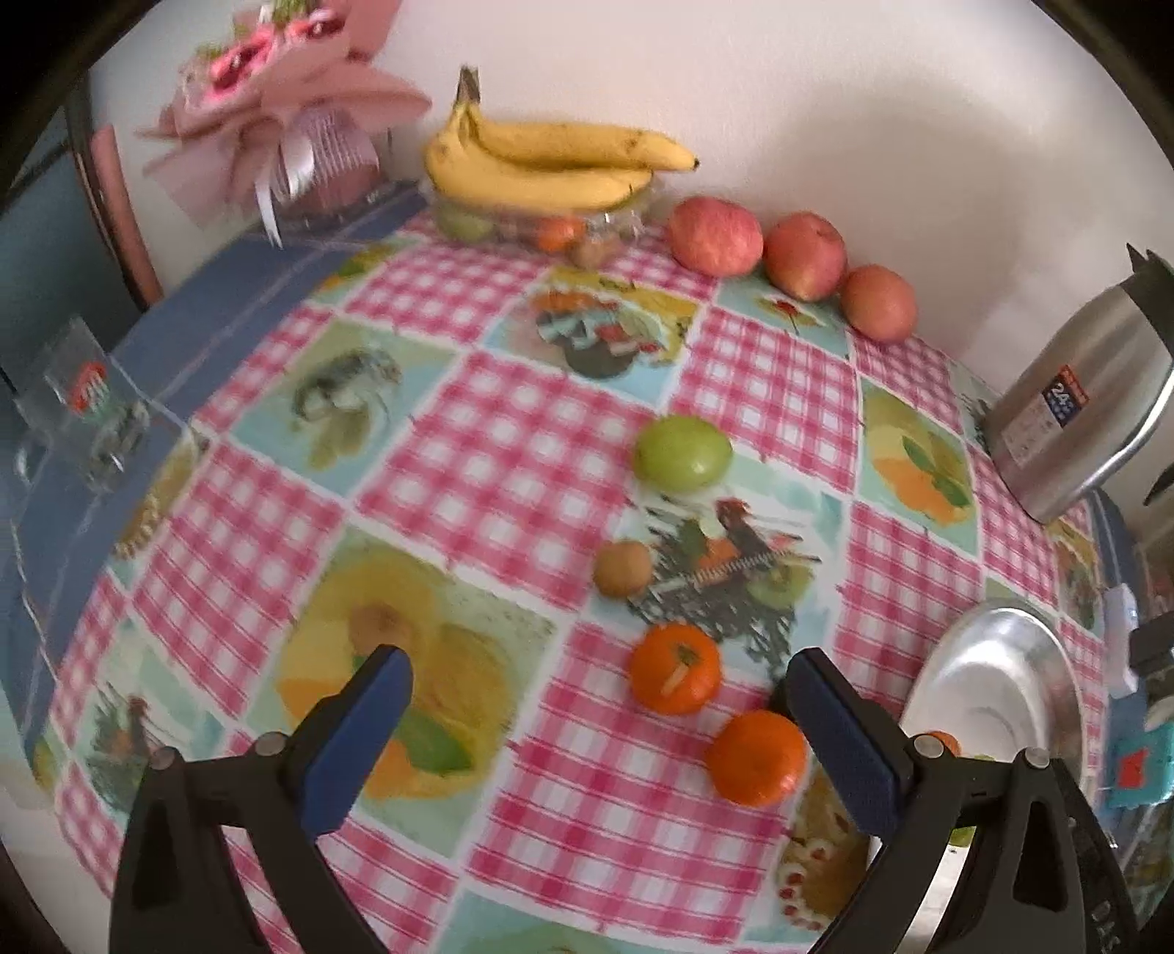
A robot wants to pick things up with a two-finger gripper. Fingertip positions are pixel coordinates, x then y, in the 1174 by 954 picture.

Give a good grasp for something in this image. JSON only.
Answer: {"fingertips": [[636, 612], [699, 736]]}

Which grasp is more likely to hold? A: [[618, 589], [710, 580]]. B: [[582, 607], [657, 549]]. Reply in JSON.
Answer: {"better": "B", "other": "finger_hits_object"}

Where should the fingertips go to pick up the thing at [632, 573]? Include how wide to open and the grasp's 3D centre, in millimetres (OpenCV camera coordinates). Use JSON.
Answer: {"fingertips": [[542, 579], [690, 574]], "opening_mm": 67, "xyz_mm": [10, 27, 199]}

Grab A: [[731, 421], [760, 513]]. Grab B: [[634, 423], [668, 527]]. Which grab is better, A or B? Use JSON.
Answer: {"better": "B", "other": "misses"}

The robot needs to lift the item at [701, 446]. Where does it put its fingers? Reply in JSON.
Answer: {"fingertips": [[611, 451], [738, 476]]}

